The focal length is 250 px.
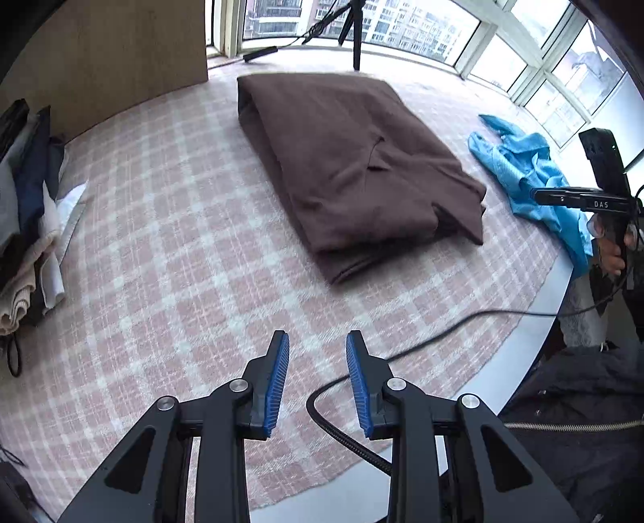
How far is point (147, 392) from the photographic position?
0.143 meters

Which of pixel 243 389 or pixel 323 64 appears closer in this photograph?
pixel 243 389

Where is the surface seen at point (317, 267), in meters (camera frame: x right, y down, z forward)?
(-0.002, -0.004, 0.209)

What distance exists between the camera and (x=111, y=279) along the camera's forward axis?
16.6 centimetres

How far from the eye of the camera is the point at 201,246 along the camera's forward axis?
195mm

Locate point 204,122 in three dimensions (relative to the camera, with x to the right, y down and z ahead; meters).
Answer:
(-0.148, -0.191, 0.250)

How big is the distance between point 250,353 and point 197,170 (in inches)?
7.47

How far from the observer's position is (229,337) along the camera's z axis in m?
0.175

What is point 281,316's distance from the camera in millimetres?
189

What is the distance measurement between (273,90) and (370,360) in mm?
272

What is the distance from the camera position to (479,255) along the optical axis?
0.259 m

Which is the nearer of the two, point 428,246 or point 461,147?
point 428,246

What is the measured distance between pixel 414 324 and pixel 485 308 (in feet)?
0.346

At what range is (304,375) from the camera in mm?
176

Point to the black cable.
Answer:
(402, 354)

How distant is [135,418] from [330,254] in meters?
0.215

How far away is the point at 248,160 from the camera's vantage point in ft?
0.781

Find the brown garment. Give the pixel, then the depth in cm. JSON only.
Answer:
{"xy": [354, 169], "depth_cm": 21.1}

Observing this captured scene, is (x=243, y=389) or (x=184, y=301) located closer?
(x=243, y=389)
